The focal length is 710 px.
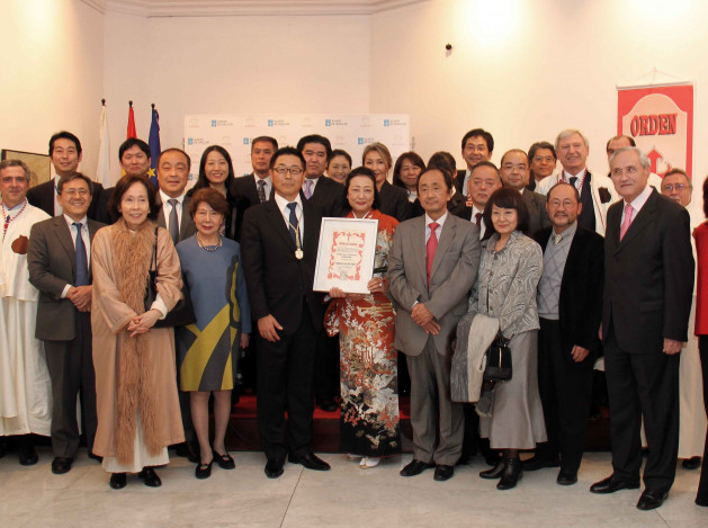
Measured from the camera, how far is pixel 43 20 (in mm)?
6918

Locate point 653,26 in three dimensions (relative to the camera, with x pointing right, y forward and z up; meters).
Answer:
(2.77, 6.61, 2.20)

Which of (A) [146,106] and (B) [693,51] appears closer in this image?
(B) [693,51]

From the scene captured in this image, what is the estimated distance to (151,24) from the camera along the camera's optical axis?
8773 mm

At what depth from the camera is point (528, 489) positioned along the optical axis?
13.7 feet

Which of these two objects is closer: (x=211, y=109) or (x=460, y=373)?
(x=460, y=373)

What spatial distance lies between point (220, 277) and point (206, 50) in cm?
546

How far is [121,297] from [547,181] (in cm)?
327

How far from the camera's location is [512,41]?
7.57 metres

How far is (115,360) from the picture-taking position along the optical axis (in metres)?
4.01

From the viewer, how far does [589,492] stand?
4.13 m

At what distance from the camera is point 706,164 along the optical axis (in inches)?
253

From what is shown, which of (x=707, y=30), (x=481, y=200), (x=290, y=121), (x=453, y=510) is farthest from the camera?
(x=290, y=121)

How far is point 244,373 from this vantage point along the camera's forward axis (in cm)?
522

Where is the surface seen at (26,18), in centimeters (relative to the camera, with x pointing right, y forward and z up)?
(-310, 658, 232)

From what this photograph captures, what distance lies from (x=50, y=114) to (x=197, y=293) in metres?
3.95

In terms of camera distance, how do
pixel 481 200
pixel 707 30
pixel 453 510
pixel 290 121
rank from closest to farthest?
1. pixel 453 510
2. pixel 481 200
3. pixel 707 30
4. pixel 290 121

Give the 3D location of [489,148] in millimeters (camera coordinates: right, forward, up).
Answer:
(1112, 5850, 956)

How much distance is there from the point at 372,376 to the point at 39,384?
214 centimetres

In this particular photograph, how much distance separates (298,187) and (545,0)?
434 cm

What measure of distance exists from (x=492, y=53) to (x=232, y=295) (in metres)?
4.80

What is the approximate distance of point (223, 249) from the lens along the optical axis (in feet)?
14.2

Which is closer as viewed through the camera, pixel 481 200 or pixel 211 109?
pixel 481 200
